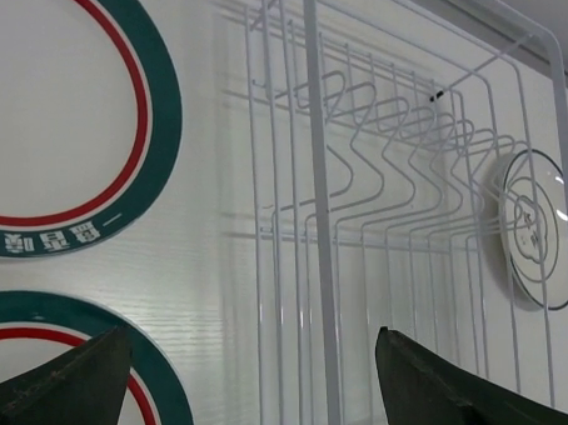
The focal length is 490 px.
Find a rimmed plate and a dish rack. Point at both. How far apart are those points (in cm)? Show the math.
Rimmed plate: pixel (524, 181), depth ≈ 61.8 cm
Dish rack: pixel (385, 131), depth ≈ 46.1 cm
Offset in the image plane ≈ 21.4 cm
Depth offset = 61.8 - 46.1 = 15.7 cm
Total distance = √(offset in the image plane² + depth offset²) = √(21.4² + 15.7²) = 26.5 cm
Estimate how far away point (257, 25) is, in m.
0.392
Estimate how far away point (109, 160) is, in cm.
30.2
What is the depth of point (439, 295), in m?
0.490
